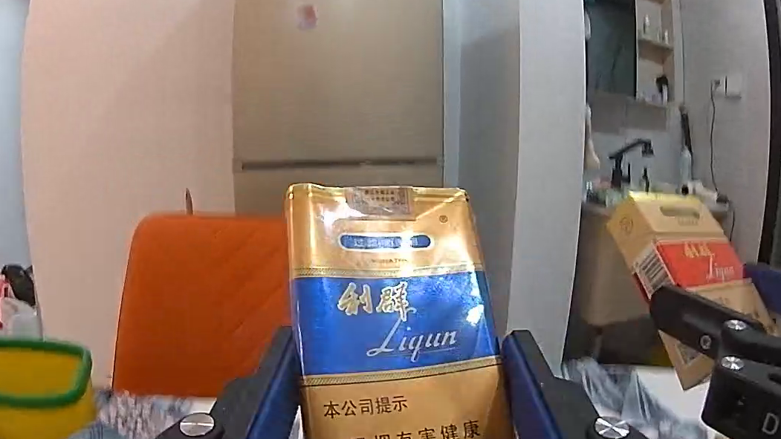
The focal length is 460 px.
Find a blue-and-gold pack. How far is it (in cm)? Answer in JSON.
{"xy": [401, 356], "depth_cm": 10.6}
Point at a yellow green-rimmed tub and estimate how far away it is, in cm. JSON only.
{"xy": [29, 397], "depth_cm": 27.9}
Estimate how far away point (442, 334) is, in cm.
11.0
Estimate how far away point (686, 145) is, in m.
1.896
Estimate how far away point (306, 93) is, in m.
1.028
